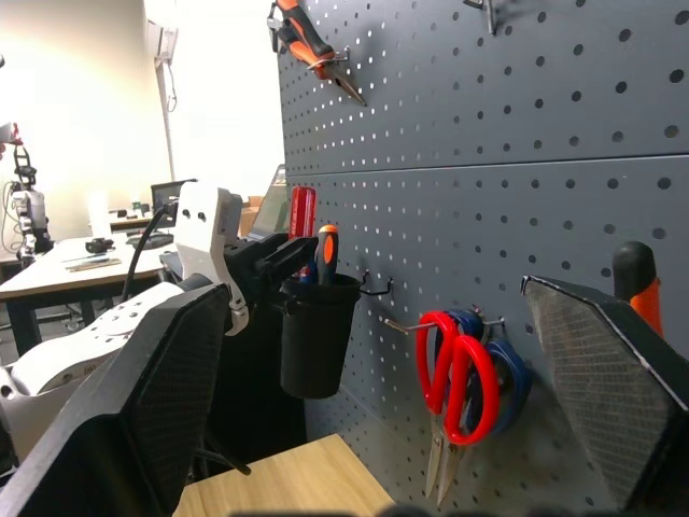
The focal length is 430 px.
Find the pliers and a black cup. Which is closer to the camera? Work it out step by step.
Pliers: at (297, 35), depth ≈ 44.7 cm
Black cup: at (319, 311), depth ≈ 40.1 cm
Compare the depths: 40.1 < 44.7
Answer: black cup
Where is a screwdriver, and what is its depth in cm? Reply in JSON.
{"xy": [637, 284], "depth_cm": 15.1}
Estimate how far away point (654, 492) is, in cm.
6.4
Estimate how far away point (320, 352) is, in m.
0.415
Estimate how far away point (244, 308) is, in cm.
32.5
